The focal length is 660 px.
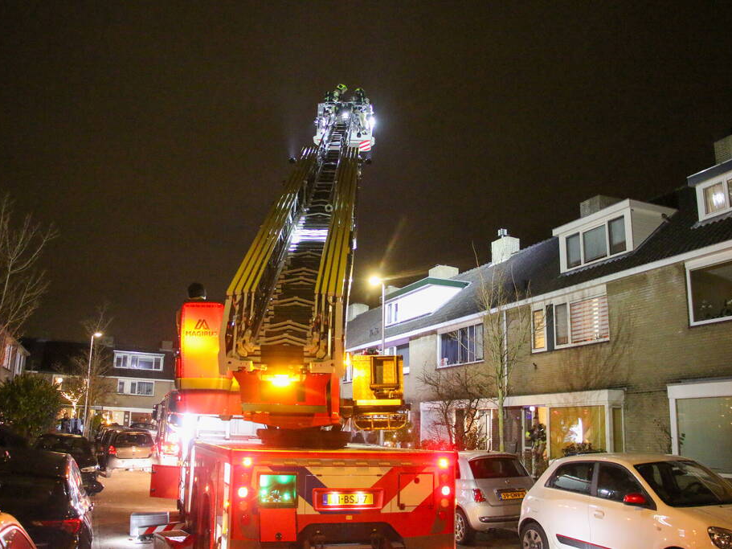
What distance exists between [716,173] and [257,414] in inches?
534

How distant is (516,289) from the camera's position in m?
20.5

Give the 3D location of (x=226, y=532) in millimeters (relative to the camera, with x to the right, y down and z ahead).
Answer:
(-1231, 2271, 5785)

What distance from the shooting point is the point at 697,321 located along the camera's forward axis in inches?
584

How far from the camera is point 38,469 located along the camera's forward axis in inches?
277

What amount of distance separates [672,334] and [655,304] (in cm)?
93

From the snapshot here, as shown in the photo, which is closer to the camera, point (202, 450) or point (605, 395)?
point (202, 450)

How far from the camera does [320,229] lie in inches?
345

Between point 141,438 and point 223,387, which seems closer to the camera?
point 223,387

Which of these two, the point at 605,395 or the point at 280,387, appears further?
the point at 605,395

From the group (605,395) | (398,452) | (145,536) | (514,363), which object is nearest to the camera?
(398,452)

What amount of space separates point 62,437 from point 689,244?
16.8 metres

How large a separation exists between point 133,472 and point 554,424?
15019 millimetres

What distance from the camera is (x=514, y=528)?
1085 cm

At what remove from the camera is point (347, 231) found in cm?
833

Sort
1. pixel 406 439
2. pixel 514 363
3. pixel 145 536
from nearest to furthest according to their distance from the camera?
pixel 145 536 < pixel 514 363 < pixel 406 439

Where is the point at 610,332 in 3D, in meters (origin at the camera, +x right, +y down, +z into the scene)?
(6.38, 1.51, 17.21)

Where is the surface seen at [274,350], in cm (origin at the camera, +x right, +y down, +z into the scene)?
(-91, 76, 656)

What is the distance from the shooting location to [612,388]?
16.7 m

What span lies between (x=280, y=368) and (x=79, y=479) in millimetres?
3407

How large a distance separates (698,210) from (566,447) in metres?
6.80

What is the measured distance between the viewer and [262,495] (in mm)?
5758

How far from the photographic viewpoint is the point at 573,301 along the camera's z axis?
18631 mm
